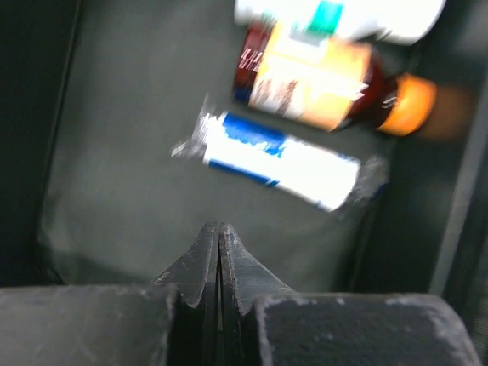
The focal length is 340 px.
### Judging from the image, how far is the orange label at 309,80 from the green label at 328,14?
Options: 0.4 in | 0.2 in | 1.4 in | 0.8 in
1.4 in

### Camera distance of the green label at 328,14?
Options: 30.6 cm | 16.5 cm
16.5 cm

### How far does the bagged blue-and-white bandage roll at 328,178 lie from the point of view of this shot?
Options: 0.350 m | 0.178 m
0.178 m

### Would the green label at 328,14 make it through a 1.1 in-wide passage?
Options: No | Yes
Yes

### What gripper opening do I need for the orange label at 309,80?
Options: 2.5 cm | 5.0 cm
5.0 cm

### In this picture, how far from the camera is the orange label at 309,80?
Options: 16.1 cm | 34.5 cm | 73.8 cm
16.1 cm

